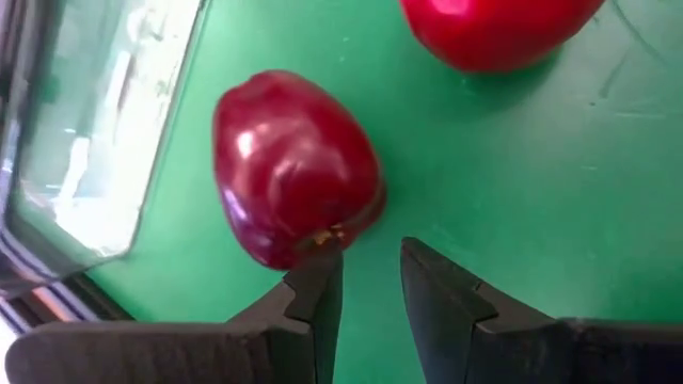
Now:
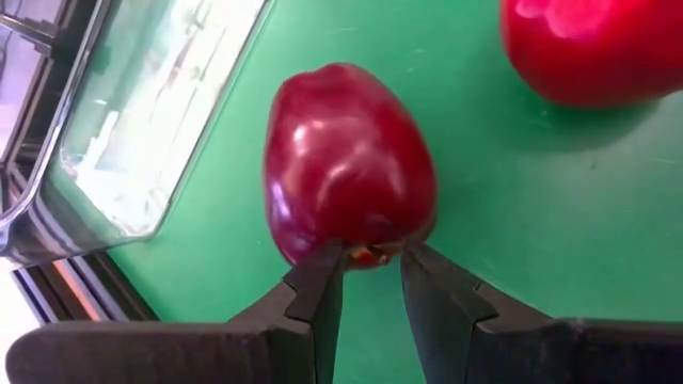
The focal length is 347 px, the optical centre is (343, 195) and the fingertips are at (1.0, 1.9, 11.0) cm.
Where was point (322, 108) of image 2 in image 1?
[259, 114]
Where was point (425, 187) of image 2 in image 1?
[367, 169]
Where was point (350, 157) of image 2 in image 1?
[291, 156]
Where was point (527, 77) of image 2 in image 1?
[437, 53]
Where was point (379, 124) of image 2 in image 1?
[314, 121]
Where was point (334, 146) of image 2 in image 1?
[275, 148]
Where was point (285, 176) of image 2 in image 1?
[235, 182]
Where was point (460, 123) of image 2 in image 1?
[392, 102]
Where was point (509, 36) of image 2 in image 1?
[409, 18]
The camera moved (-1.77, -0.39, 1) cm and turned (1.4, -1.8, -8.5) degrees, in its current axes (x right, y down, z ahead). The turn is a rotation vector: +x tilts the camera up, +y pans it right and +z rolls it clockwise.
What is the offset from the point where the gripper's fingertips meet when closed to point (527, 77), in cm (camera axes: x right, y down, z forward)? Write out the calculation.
In image 1: (437, 53)
Lens distortion: small
Without the rotation = (437, 53) rotated by (-1.4, 1.8, 8.5) degrees = (467, 78)
Parallax in x = 467 − 527 = -60 px
Pixels from centre = 467 − 343 = 124 px
Depth = (focal length × move right − pixels from centre × move ahead) / parallax = (347 × (-1.77) − 124 × 1) / (-60) = (-614.19 − 124) / (-60) = -738.19 / (-60) = 12.3 cm
Right of the camera = (x − centre x) × depth / focal length = (527 − 343) × 12.3 / 347 = 6.5 cm
Down from the camera = (y − centre y) × depth / focal length = (77 − 195) × 12.3 / 347 = -4.2 cm
Offset = (right, down, depth) − fingertips = (6.5, -4.2, 12.3) − (1.0, 1.9, 11.0) = (5.5, -6.1, 1.3) cm
Between the fingers? no
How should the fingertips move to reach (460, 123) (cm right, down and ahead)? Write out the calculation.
In image 1: (392, 102)
Lens distortion: small
Without the rotation = (392, 102) rotated by (-1.4, 1.8, 8.5) degrees = (415, 120)
Parallax in x = 415 − 460 = -45 px
Pixels from centre = 415 − 343 = 72 px
Depth = (focal length × move right − pixels from centre × move ahead) / parallax = (347 × (-1.77) − 72 × 1) / (-45) = (-614.19 − 72) / (-45) = -686.19 / (-45) = 15.2 cm
Right of the camera = (x − centre x) × depth / focal length = (460 − 343) × 15.2 / 347 = 5.1 cm
Down from the camera = (y − centre y) × depth / focal length = (123 − 195) × 15.2 / 347 = -3.2 cm
Offset = (right, down, depth) − fingertips = (5.1, -3.2, 15.2) − (1.0, 1.9, 11.0) = (4.1, -5.1, 4.2) cm
Between the fingers? no
